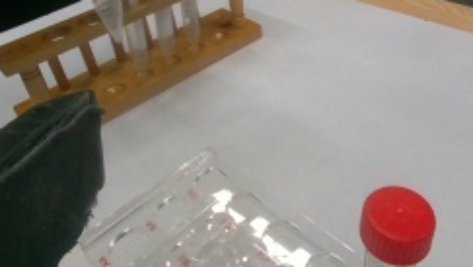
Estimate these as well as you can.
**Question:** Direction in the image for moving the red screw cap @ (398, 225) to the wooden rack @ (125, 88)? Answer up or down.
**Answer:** up

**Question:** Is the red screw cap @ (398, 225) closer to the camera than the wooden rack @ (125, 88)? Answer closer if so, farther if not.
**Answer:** closer

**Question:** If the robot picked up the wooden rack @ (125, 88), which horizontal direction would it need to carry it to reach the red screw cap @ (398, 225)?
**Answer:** right

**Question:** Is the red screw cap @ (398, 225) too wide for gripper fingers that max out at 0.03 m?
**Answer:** no

